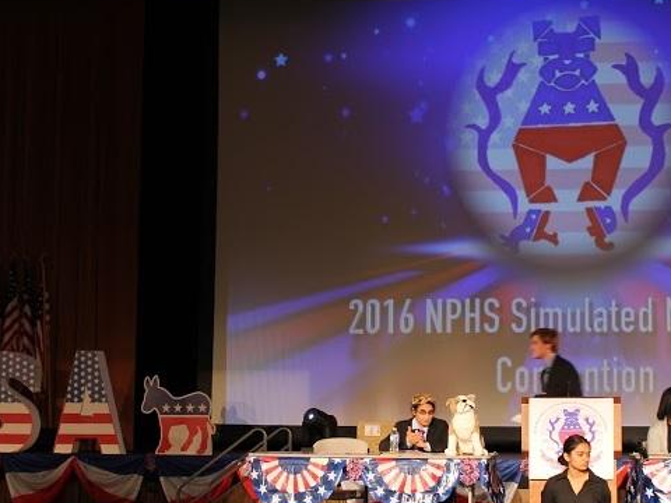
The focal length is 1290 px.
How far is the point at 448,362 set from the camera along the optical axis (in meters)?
11.4

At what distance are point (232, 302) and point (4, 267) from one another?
7.44 ft

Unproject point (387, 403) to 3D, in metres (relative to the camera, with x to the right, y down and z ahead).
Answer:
(0.47, 1.35, 11.49)

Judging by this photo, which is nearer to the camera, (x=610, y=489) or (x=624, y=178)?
(x=610, y=489)

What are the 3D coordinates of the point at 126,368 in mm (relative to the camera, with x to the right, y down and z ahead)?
(-1967, 1101, 12262)

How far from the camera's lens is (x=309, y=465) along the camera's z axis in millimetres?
8210

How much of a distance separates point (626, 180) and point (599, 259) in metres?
0.73

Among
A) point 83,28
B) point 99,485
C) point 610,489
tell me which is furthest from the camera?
point 83,28

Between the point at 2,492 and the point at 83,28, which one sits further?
the point at 83,28

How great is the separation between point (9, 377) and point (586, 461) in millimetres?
5912

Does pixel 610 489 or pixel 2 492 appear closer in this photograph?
pixel 610 489

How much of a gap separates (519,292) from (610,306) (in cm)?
80

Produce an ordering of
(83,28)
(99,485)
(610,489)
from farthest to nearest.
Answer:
(83,28) > (99,485) > (610,489)

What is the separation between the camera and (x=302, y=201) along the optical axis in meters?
12.0

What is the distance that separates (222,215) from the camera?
12154 mm

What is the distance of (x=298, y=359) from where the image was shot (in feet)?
38.5

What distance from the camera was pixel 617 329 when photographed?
36.6 feet

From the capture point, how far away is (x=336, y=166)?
12.0 m

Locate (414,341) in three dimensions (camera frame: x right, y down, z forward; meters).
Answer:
(0.70, 0.80, 11.49)

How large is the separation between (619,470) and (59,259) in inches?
235

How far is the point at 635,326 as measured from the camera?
11.1 m

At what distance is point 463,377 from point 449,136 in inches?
86.3

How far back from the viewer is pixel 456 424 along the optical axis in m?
8.45
